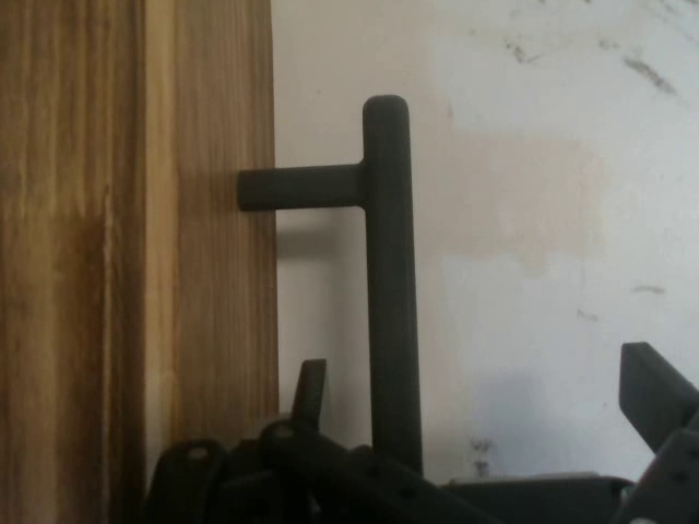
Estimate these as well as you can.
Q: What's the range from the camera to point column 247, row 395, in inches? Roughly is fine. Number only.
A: 9
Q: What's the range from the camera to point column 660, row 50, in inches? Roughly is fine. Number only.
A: 10
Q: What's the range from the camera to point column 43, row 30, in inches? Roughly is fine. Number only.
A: 6
